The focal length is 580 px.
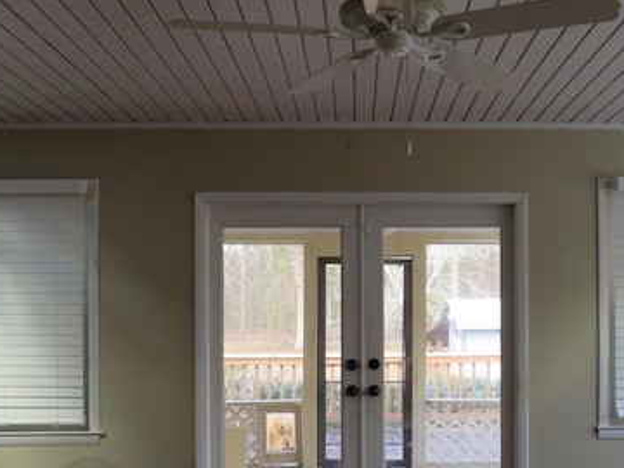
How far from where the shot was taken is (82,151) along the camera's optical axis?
12.2 feet

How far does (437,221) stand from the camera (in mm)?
3486

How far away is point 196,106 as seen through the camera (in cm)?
339

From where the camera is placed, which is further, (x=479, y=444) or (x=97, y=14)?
(x=479, y=444)

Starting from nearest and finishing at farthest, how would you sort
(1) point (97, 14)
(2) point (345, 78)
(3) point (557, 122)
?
(1) point (97, 14) → (2) point (345, 78) → (3) point (557, 122)

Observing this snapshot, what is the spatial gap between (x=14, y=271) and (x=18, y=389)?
0.68 m

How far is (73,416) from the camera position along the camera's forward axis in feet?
11.6

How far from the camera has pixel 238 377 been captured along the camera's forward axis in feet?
11.6

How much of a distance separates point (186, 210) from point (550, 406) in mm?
2451

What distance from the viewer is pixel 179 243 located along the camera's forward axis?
3.59m

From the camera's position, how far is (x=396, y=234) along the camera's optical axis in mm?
3515

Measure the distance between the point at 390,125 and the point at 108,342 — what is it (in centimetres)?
209

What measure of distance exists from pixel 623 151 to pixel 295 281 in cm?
213

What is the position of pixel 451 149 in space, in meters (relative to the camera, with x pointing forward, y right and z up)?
(3.48, 0.84, 0.50)

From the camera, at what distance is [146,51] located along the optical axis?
8.91 ft

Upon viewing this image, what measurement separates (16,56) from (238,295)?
62.4 inches

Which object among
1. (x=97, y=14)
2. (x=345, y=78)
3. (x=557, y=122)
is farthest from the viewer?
(x=557, y=122)

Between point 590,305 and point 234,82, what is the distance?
2.34 m

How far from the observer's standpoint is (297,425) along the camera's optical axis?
348 cm

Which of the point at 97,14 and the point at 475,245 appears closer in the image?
the point at 97,14

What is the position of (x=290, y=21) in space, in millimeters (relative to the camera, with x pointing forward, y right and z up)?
(2384, -69, 803)

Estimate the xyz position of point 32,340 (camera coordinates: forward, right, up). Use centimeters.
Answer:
(359, -160, -64)
